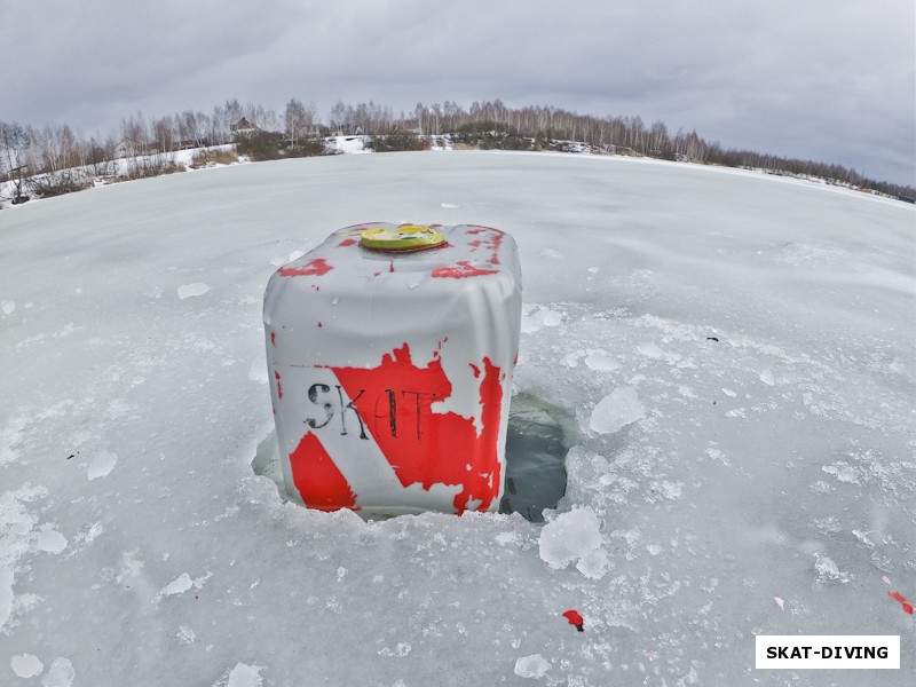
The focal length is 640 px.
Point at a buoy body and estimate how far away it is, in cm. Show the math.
Position in the image: (394, 370)
Opposite edges: (369, 514), (419, 228)
Size in the image = √((419 - 369)² + (514 - 228)²) = 290 px
Physical size ≈ 30.1 cm
Depth = focal length · physical size / size in the image = 640 · 30.1 / 290 = 66.4 cm
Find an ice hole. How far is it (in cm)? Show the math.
Position in the image: (521, 458)
Opposite edges: (251, 465), (565, 456)
Size in the image = √((565 - 251)² + (465 - 456)²) = 314 px
Physical size ≈ 41.9 cm
Depth = focal length · physical size / size in the image = 640 · 41.9 / 314 = 85.4 cm
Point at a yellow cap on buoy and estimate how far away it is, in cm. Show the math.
Position in the image: (401, 238)
Opposite edges: (360, 238), (444, 237)
Size in the image = √((444 - 360)² + (238 - 237)²) = 84 px
Physical size ≈ 9.4 cm
Depth = focal length · physical size / size in the image = 640 · 9.4 / 84 = 71.6 cm
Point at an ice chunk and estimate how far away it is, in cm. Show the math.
Position in the image: (571, 541)
Opposite edges: (541, 558), (599, 523)
Size in the image = √((599 - 541)² + (558 - 523)²) = 68 px
Physical size ≈ 7.3 cm
Depth = focal length · physical size / size in the image = 640 · 7.3 / 68 = 68.7 cm
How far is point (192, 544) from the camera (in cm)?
70.1
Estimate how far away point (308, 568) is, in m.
0.663
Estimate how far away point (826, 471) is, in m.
0.816
